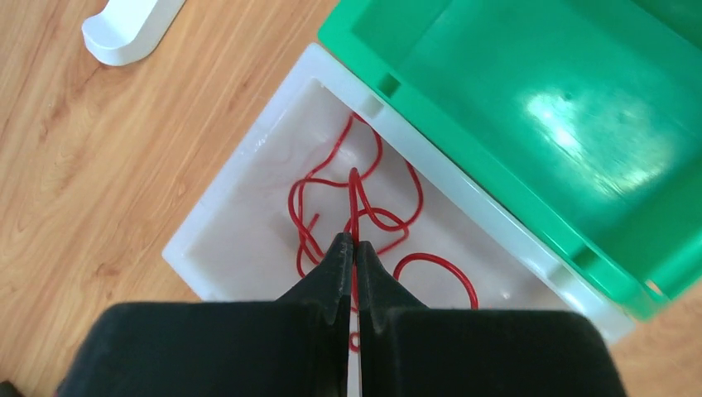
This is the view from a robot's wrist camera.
what is distance of the point at <553, 252> to the camera
Reply in plain English. -> The depth is 12.0 cm.
Which is farther out, the point at <438, 286> or the point at <26, 35>? Reply in plain English. -> The point at <26, 35> is more distant.
Along the viewing direction, how far away is the point at <584, 255>? Reply in plain English. -> Approximately 11.7 cm.
For my depth test, please say which of the point at <600, 57> and the point at <606, 270> is the farther object. Reply in plain English. -> The farther one is the point at <600, 57>.
camera to the point at <537, 264> distance pls
Reply in plain English. -> 12.2 cm or so.
